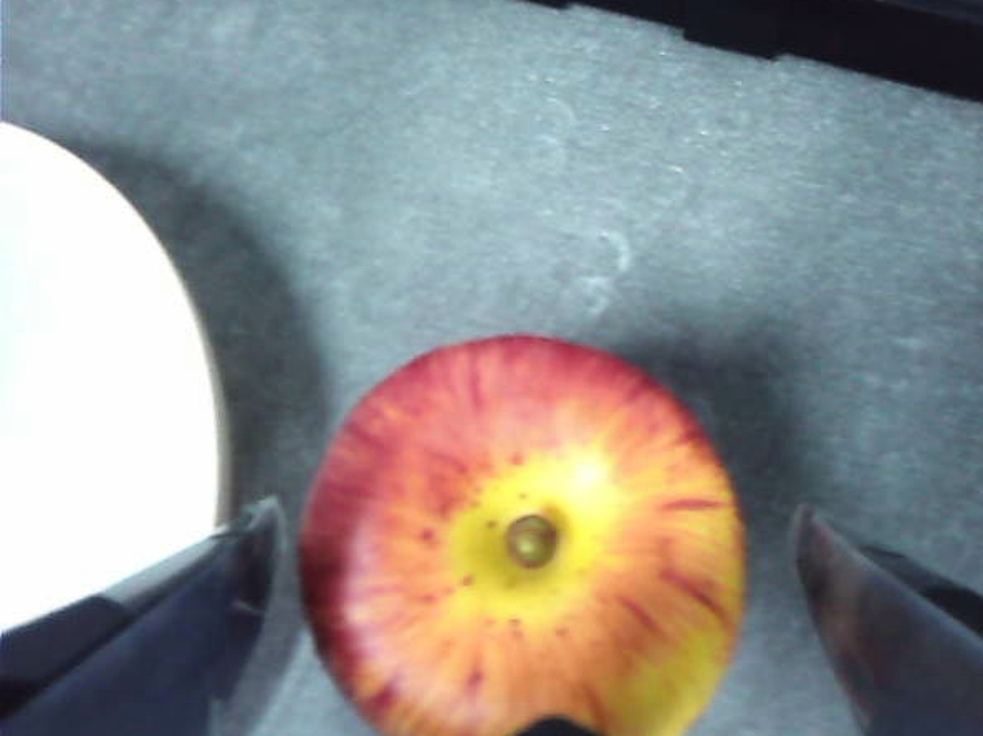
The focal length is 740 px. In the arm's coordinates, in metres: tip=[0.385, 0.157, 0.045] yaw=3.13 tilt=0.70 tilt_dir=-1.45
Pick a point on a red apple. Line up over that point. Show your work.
Red apple: at (522, 553)
Going straight down, the gripper lands at: (542, 526)
Offset right in the picture ≈ 0.001 m
Offset up in the picture ≈ -0.008 m
Picture right, in the arm's axes = (cos(yaw), sin(yaw)) = (cos(3.13), sin(3.13)) = (-1.000, 0.012)
Picture up, in the arm's axes = (-sin(yaw), cos(yaw)) = (-0.012, -1.000)
Move = offset right * picture right + offset up * picture up = 0.001 * (-1.000, 0.012) + (-0.008) * (-0.012, -1.000) = (-0.001, 0.008) m
Target = tip + move = (0.385, 0.157) + (-0.001, 0.008) = (0.384, 0.165) m
Distance to move = sqrt((-0.001)^2 + 0.008^2) = 0.008 m
Already lined up (within 0.02 m)? 0.008 < 0.02, so yes
